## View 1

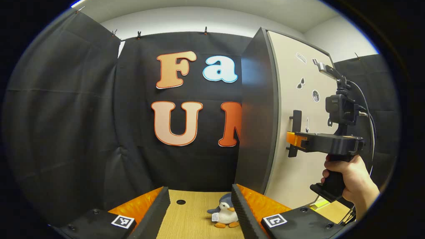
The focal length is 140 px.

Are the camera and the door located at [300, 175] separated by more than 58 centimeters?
No
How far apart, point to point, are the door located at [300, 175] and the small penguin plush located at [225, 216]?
Straight line: 38.5 centimeters.
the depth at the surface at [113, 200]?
The camera is 50.0 centimeters from the surface at [113, 200].
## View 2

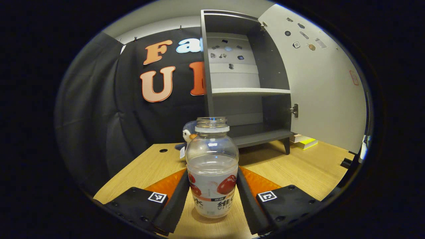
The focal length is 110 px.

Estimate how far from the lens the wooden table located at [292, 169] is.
Close to 28.5 centimeters.
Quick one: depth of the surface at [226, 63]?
Maybe 57.5 centimeters.
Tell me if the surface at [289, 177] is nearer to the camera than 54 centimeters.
Yes
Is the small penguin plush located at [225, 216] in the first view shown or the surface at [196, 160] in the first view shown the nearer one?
The small penguin plush located at [225, 216] in the first view shown is closer to the camera.
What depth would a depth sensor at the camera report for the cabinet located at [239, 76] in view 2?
I'd say 59.2 centimeters.
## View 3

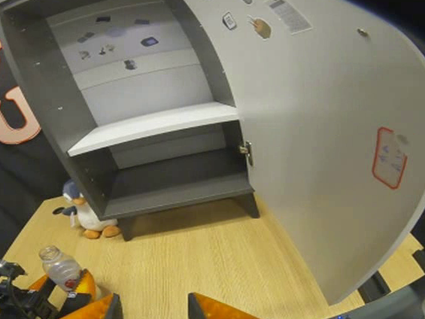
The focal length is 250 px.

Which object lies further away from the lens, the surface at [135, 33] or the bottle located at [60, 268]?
The surface at [135, 33] lies farther out.
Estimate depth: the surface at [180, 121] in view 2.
Its depth is about 77.2 centimeters.
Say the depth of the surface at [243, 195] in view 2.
7.8 centimeters or so.
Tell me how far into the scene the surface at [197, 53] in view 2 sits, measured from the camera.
Approximately 71.7 centimeters.
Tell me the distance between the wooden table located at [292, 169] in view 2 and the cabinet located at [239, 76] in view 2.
About 63.0 centimeters apart.
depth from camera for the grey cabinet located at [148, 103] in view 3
About 81.3 centimeters from the camera.
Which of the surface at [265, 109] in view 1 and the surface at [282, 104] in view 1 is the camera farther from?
The farther one is the surface at [265, 109] in view 1.
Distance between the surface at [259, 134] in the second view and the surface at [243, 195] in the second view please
The distance is about 37.5 centimeters.
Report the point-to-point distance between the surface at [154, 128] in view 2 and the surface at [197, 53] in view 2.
It's about 79.1 centimeters.
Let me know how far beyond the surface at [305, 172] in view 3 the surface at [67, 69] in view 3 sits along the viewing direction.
Approximately 29.1 centimeters.
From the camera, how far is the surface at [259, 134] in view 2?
41.2 centimeters, roughly.
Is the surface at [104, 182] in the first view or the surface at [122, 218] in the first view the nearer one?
The surface at [122, 218] in the first view is nearer.
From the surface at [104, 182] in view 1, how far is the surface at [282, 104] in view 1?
93.0 centimeters
